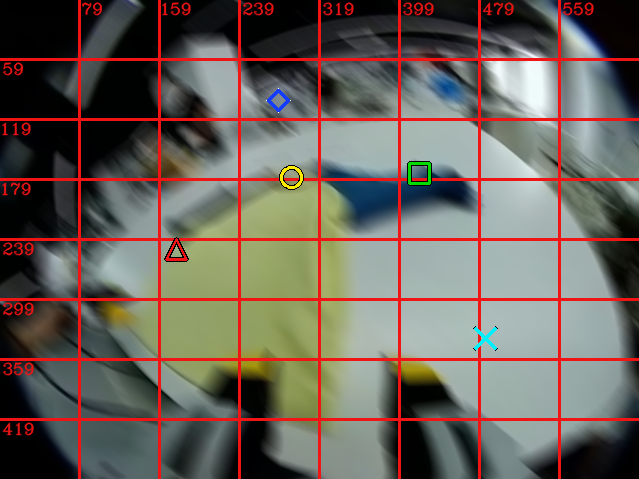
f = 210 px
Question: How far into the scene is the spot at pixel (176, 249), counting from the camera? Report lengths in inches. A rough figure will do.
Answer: It's 14 inches away.

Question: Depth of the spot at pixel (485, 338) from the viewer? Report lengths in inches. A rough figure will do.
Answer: 5 inches from the camera.

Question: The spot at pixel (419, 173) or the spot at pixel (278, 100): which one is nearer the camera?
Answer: The spot at pixel (419, 173), by the look of it.

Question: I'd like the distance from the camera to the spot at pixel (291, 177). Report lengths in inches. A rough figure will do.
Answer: That's 16 inches.

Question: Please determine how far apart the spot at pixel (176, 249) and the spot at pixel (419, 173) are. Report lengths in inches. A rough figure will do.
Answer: I'd say 19 inches.

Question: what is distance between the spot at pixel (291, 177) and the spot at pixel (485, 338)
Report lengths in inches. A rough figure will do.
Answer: About 17 inches, straight-line.

